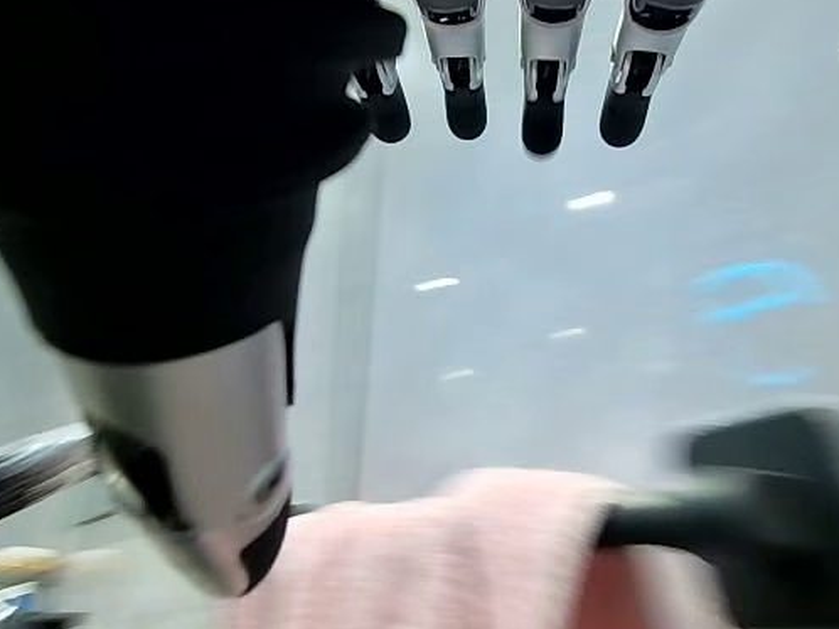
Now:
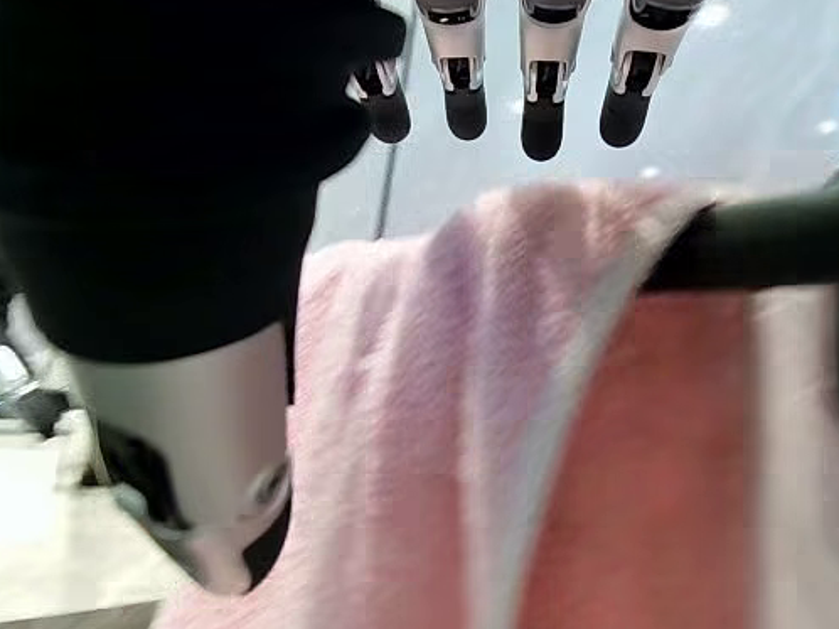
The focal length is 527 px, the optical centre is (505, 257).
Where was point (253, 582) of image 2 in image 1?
on the gripper
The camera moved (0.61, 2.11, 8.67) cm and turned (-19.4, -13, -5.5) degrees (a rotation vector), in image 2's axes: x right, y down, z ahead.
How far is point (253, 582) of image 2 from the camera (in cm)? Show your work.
In image 1: it moves with the camera, so can't triangulate
Depth by eye ≈ 8.4 cm
